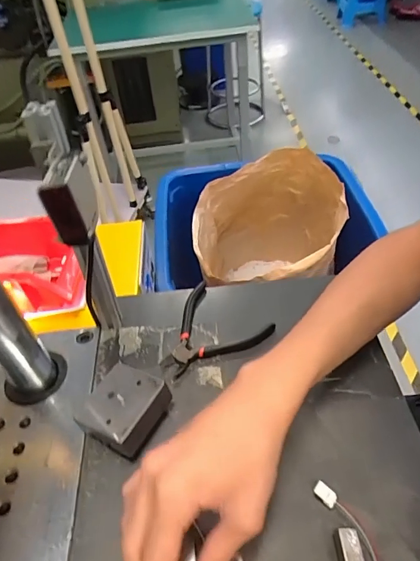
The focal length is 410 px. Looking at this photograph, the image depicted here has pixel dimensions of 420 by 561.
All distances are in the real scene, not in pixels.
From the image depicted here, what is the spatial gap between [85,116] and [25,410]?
1.203 meters

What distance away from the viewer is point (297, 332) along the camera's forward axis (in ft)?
1.140

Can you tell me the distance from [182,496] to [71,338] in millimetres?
260

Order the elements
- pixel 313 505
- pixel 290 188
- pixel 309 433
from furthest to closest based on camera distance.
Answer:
pixel 290 188 → pixel 309 433 → pixel 313 505

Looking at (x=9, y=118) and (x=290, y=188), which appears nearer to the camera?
(x=290, y=188)

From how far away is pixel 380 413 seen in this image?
37.8cm

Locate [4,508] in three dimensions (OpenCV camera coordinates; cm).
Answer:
(-17.0, 18.8, 34.0)

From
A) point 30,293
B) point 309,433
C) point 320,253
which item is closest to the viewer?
point 309,433

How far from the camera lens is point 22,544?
0.321 metres

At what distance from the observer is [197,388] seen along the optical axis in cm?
40.7

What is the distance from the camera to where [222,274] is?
1.188 metres

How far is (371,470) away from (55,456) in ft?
0.907

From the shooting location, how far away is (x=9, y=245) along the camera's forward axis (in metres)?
0.610

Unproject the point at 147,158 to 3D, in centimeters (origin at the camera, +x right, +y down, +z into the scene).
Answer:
(-36.3, -71.3, 240.6)

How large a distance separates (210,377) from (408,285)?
8.13 inches

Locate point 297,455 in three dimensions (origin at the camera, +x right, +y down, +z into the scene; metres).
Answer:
(0.076, 0.152, 0.358)

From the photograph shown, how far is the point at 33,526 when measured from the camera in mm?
330

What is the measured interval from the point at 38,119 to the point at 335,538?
37.1 cm

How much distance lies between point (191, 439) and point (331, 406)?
0.576 ft

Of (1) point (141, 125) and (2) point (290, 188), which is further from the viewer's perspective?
(1) point (141, 125)

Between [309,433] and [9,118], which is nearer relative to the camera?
[309,433]

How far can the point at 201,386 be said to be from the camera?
407mm

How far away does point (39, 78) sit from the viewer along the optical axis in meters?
2.208
